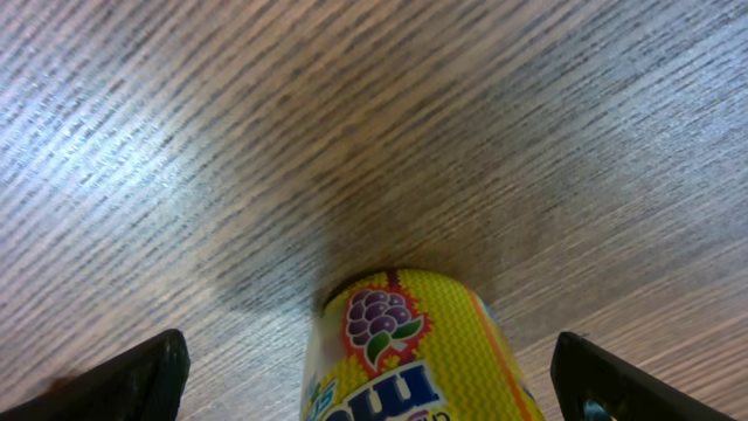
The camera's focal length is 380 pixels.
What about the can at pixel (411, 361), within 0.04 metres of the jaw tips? Yep
